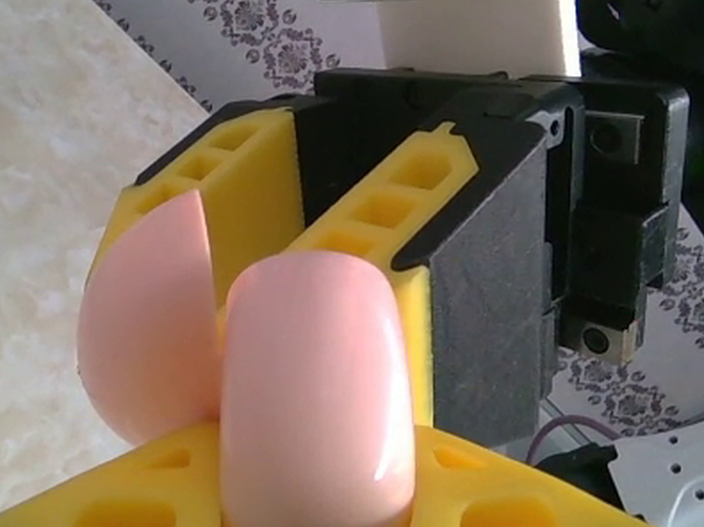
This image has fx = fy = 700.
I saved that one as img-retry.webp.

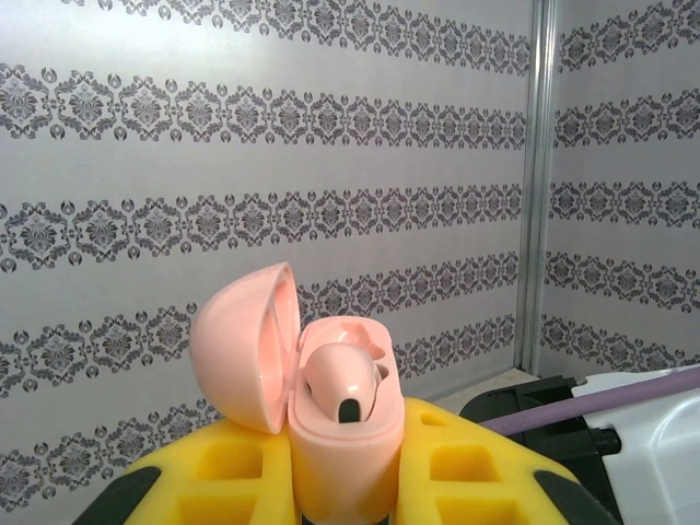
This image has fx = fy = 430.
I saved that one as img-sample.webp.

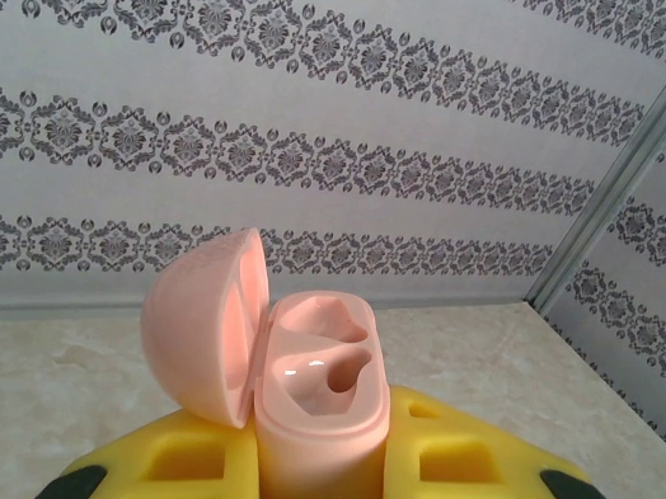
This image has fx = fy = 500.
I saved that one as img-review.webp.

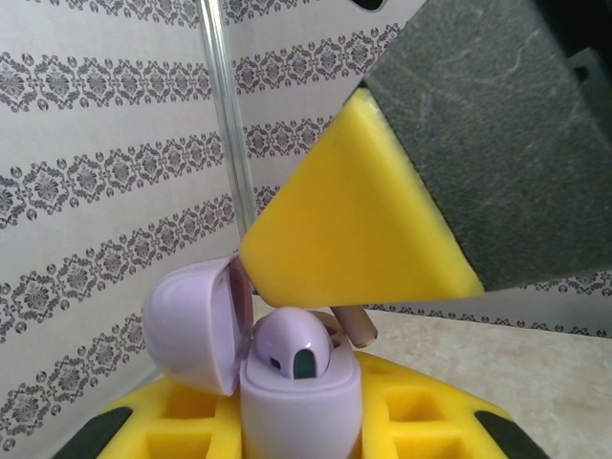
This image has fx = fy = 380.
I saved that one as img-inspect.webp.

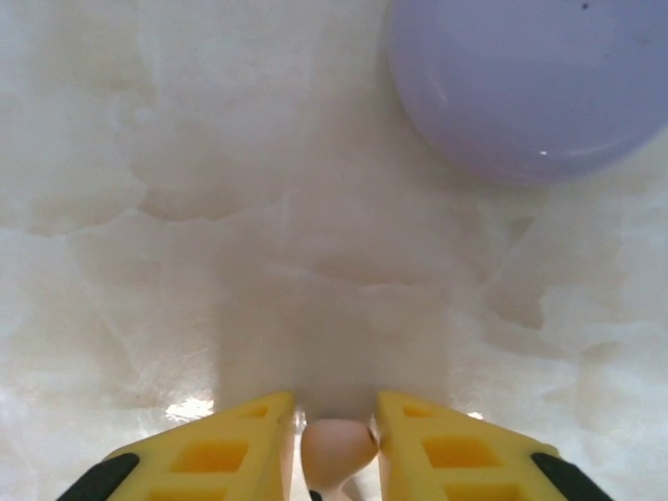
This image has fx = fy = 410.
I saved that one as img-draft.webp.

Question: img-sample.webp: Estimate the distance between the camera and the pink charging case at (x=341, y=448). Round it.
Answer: Depth: 7 centimetres.

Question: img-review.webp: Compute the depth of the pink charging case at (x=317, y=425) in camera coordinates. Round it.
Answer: Close to 7 centimetres.

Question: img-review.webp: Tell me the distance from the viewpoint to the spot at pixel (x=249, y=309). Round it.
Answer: Its depth is about 9 centimetres.

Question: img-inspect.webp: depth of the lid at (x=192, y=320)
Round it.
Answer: About 6 centimetres from the camera.

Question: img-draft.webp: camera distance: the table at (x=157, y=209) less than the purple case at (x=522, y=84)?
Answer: Nope

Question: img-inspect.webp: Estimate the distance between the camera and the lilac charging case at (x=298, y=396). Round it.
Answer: About 5 centimetres.

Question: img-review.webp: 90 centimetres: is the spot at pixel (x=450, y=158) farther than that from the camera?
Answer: Nope

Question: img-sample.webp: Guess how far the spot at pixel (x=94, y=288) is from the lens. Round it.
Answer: The spot at pixel (x=94, y=288) sits about 49 centimetres away.

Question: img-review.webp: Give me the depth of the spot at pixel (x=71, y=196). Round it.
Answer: Roughly 50 centimetres from the viewpoint.

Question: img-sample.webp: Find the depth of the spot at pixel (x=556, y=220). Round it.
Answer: I'd say 83 centimetres.

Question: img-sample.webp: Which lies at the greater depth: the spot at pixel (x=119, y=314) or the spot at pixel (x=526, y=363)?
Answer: It's the spot at pixel (x=526, y=363).

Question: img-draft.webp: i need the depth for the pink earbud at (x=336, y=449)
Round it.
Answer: Looks like 9 centimetres.

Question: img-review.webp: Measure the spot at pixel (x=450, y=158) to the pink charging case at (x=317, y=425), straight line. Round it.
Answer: approx 65 centimetres

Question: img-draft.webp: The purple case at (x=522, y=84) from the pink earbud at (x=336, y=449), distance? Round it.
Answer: approx 8 centimetres

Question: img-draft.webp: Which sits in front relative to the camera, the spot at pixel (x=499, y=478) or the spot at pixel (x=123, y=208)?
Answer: That would be the spot at pixel (x=499, y=478).

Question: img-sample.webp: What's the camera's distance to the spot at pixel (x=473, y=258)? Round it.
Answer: The depth is 81 centimetres.

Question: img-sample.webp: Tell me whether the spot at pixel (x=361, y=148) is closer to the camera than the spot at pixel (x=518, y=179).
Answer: Yep

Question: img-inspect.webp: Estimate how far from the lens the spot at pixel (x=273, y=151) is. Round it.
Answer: The depth is 80 centimetres.

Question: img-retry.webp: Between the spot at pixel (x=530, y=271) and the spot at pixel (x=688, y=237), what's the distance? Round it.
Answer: Around 64 centimetres, point to point.

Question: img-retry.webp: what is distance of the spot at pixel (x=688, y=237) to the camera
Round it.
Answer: It's about 70 centimetres away.

